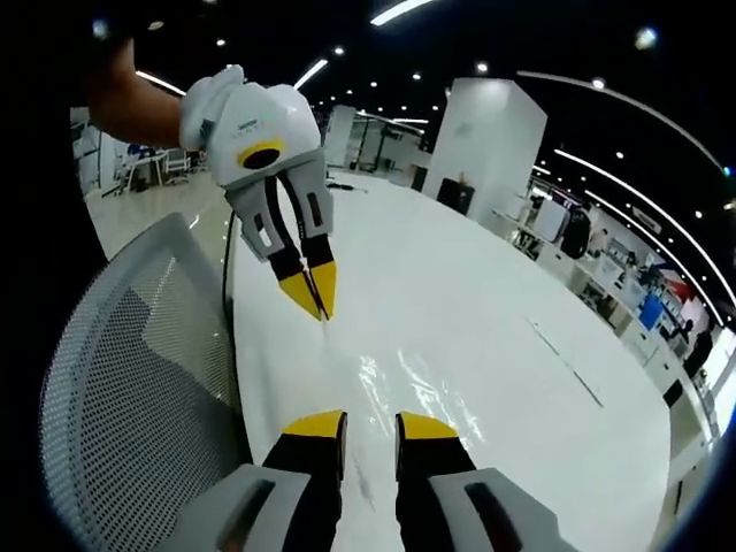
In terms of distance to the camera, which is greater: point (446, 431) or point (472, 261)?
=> point (472, 261)
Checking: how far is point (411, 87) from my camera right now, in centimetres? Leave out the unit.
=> 364.9
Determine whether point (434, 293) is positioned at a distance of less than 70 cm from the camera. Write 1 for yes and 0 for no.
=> 1
